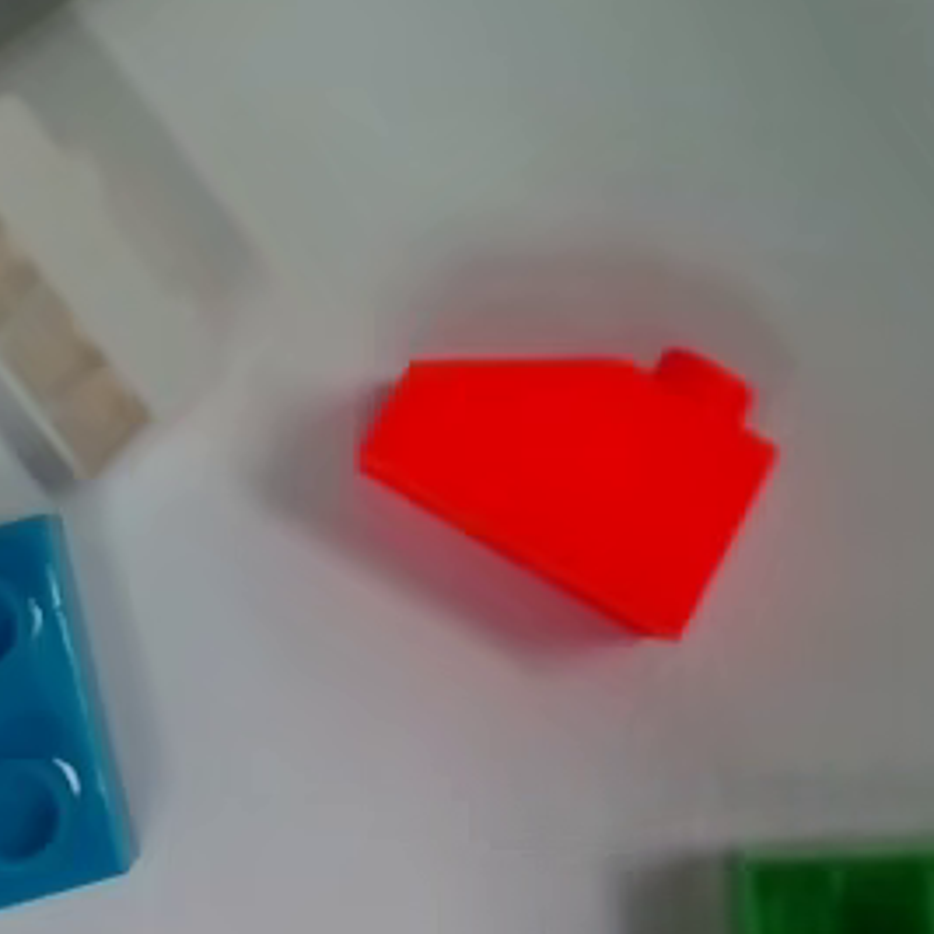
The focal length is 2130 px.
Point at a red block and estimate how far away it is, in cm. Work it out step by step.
Location: (606, 473)
Opposite edges: (442, 361), (732, 531)
Size in pixels = sqrt((732 - 442)**2 + (531 - 361)**2) = 336 px
True size ~ 2.8 cm
Distance = focal length * true size / size in pixels = 2130 * 2.8 / 336 = 17.8 cm
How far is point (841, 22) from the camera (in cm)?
19.8
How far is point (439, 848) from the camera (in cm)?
18.8
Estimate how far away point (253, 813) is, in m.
0.188
